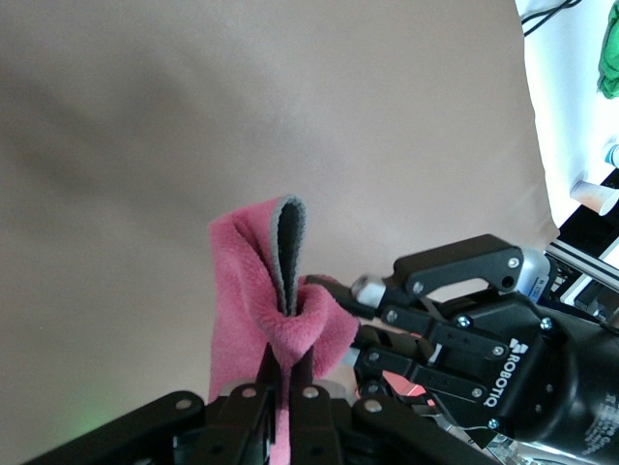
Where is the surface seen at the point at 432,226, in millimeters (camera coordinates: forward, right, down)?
(718, 230, -20)

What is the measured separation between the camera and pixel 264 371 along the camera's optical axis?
134mm

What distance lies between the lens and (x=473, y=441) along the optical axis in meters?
0.186

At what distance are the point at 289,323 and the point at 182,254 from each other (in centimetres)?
36.6

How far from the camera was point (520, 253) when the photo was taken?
189 mm

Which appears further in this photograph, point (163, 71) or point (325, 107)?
point (325, 107)

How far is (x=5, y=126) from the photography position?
0.317 metres

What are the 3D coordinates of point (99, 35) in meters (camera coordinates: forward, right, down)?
(0.319, -0.184, -0.173)

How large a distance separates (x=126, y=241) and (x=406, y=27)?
1.407ft

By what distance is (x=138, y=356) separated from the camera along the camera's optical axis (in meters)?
0.508

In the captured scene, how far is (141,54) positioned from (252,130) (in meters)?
0.135

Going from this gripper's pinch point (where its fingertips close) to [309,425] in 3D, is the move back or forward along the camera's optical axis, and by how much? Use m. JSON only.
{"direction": "back", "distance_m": 0.069}

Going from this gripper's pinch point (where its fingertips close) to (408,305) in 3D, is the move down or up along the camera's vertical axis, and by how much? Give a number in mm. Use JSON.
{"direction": "up", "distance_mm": 27}

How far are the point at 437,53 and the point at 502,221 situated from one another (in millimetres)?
476

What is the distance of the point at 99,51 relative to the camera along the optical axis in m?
0.325

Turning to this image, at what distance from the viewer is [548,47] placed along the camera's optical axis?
0.634m

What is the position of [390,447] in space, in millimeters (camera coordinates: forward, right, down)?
(100, 21, 56)

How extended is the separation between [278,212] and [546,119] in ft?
2.575

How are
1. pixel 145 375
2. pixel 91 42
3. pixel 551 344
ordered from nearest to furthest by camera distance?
1. pixel 551 344
2. pixel 91 42
3. pixel 145 375

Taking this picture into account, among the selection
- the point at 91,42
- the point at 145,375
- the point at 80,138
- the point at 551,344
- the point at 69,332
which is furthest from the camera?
the point at 145,375

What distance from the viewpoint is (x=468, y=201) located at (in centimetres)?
74.1

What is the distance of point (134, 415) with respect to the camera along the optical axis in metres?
0.105

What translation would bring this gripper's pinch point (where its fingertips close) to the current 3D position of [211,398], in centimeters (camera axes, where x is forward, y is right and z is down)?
(1.1, -3.7, 1.4)

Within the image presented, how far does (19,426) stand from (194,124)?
17.36 inches

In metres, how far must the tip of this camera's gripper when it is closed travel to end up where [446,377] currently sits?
0.087

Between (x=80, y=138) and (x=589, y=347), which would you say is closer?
(x=589, y=347)

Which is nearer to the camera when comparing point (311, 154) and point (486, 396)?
point (486, 396)
